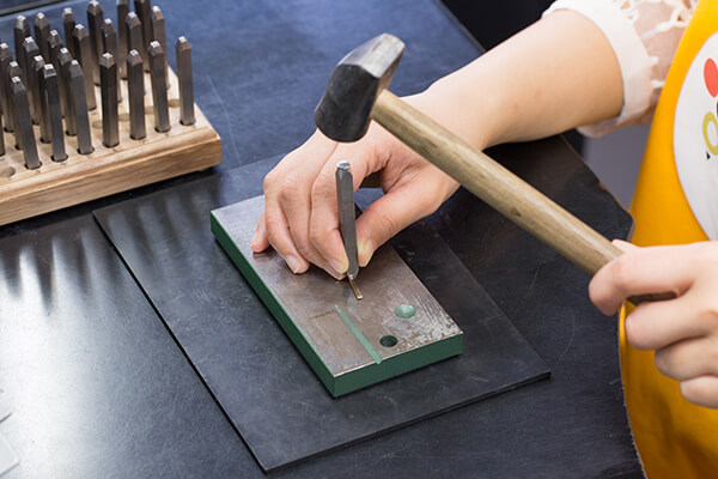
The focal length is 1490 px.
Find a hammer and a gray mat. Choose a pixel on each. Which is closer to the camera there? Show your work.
Hammer: pixel (451, 152), depth ≈ 78.7 cm
Gray mat: pixel (263, 345), depth ≈ 88.6 cm
Compare the depths: 78.7 < 88.6
Answer: hammer
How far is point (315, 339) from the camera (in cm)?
86.2
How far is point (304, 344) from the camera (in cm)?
86.7
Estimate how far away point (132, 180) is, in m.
0.993
